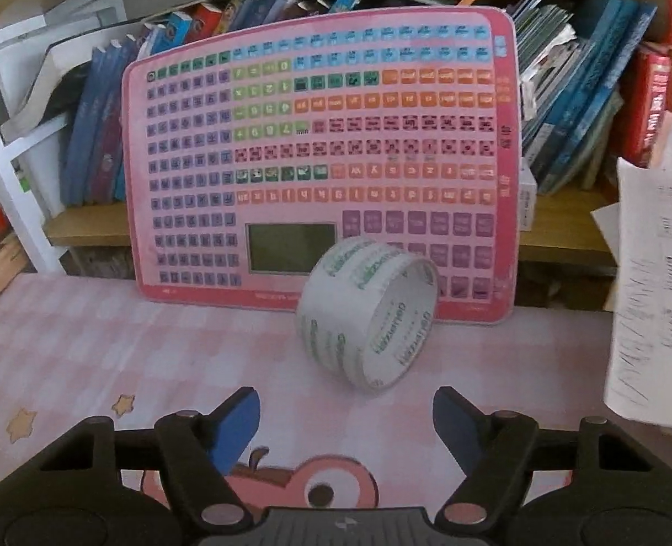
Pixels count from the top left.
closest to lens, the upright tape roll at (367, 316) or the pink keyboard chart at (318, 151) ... The upright tape roll
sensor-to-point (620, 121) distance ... 25.7 centimeters
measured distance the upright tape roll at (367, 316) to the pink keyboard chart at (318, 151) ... 13.1 centimeters
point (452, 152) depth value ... 24.7 centimeters
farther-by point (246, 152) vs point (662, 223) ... 9.5 centimeters
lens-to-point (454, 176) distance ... 25.0 centimeters
